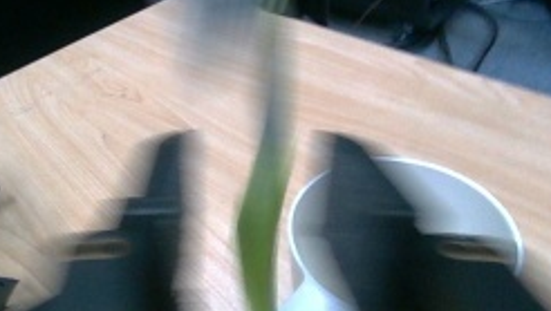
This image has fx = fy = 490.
<question>Which has more distance from the camera: the spot at pixel x=384, y=3 or the spot at pixel x=124, y=162?</question>
<answer>The spot at pixel x=384, y=3</answer>
<question>distance camera the spot at pixel x=43, y=27</question>
<answer>Around 1022 mm</answer>
<question>Report the depth value at the spot at pixel x=413, y=27.</question>
<answer>Around 1681 mm</answer>
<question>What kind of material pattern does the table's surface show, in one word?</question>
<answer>Woodgrain</answer>
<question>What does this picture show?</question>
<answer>Two dark, blurry gripper fingers are above a light wooden table, with a long green object between them and a white round container to the right.</answer>
<question>Find the distance between the spot located at x=265, y=209 and the camera.</question>
<answer>Around 99 mm</answer>
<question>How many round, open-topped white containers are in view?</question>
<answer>Just one</answer>
